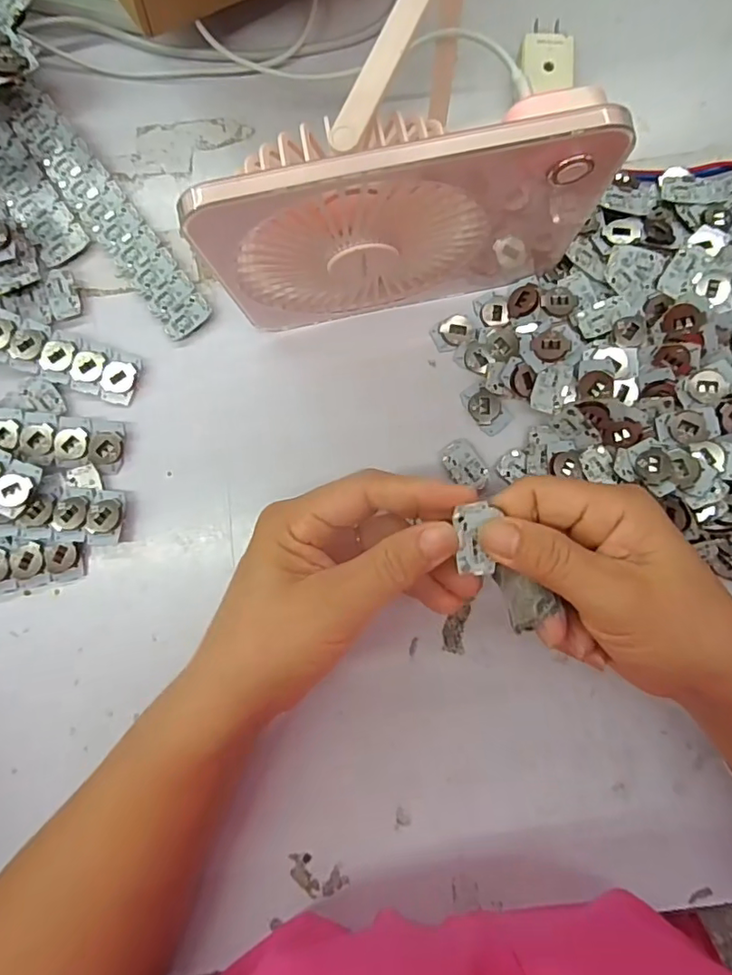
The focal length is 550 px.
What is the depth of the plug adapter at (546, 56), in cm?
33.6
